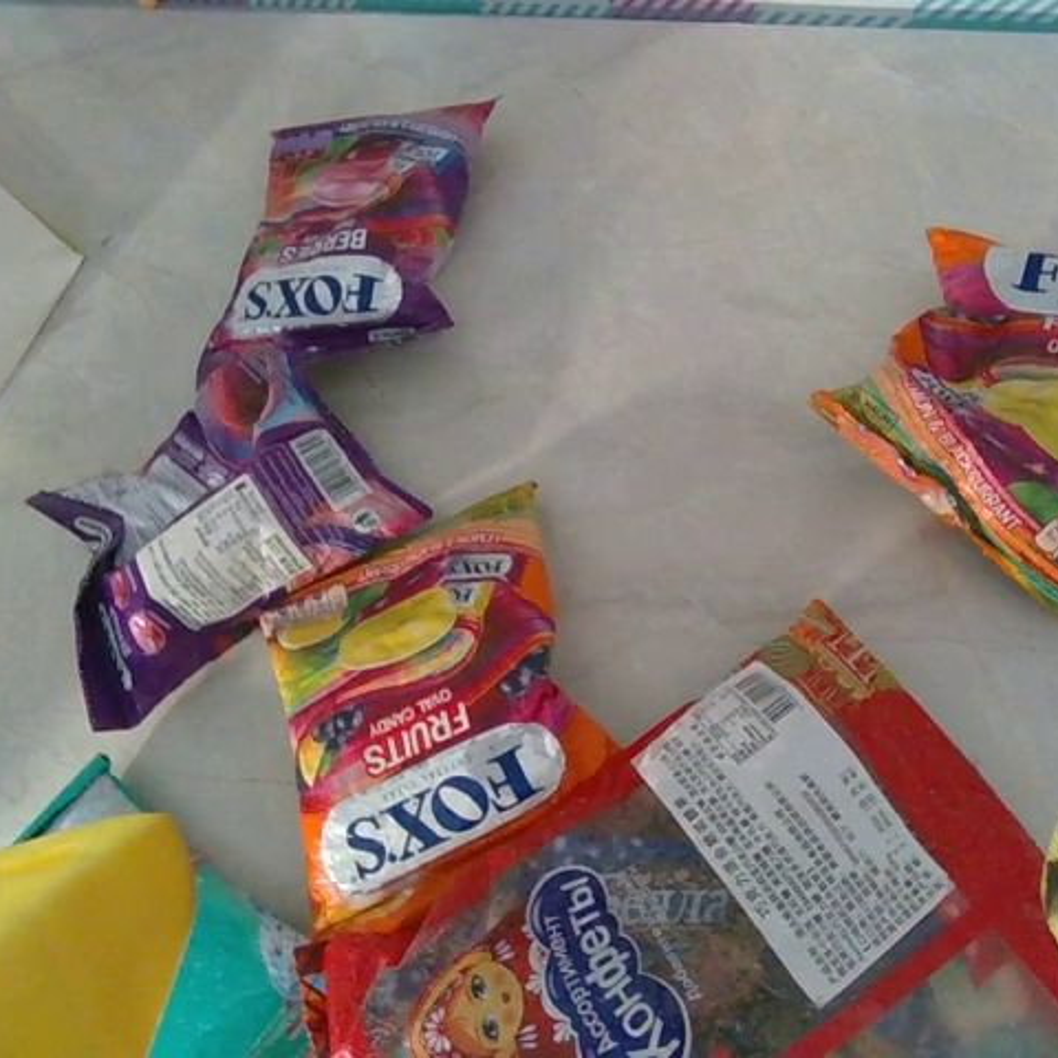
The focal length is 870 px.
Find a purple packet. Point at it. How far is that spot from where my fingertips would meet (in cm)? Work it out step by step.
Where the fingertips would meet: at (616, 858), depth ~ 9.3 cm
Purple packet: at (256, 497), depth ~ 35.7 cm
Ahead = object depth - fingertip depth = 35.7 - 9.3 = 26.4 cm
Right of the fingertips ~ -14.4 cm
Down from the fingertips ~ -5.0 cm
Distance = sqrt(ahead**2 + right**2 + down**2) = sqrt(26.4**2 + (-14.4)**2 + (-5.0)**2) = 30.5 cm
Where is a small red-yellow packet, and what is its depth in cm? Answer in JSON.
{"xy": [1037, 406], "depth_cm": 30.4}
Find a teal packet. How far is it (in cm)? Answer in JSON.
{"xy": [232, 1008], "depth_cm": 30.0}
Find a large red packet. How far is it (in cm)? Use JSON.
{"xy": [792, 876], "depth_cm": 26.5}
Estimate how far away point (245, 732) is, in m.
0.370
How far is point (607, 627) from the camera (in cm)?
36.0
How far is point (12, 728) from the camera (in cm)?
39.1
